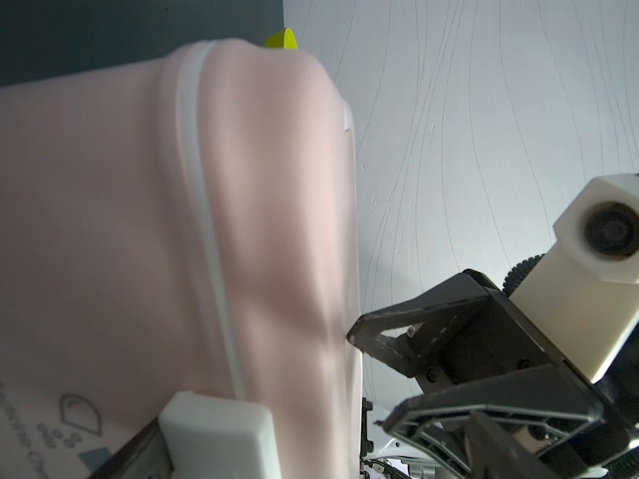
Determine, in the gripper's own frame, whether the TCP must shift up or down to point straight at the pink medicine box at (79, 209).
Move the gripper up.

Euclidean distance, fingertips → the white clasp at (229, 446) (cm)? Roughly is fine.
3 centimeters.

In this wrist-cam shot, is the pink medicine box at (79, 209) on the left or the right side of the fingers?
Left.

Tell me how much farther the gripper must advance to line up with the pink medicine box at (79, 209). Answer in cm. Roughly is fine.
1 centimeter.

